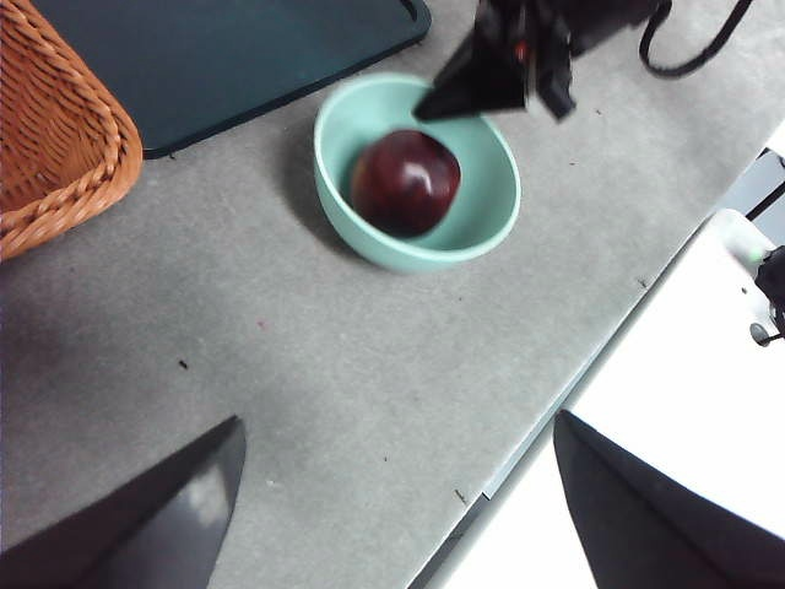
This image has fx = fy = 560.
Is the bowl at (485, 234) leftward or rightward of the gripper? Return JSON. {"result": "right"}
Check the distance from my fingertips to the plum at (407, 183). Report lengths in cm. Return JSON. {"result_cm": 20.9}
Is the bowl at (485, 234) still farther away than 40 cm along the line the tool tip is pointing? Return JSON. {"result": false}
